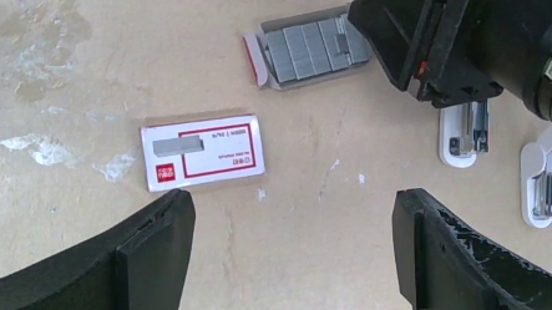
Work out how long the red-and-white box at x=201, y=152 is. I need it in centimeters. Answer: The overall length of the red-and-white box at x=201, y=152 works out to 7 cm.
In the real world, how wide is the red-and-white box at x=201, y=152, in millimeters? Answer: The width of the red-and-white box at x=201, y=152 is 36 mm.
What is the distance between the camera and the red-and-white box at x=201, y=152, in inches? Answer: The red-and-white box at x=201, y=152 sits 12 in from the camera.
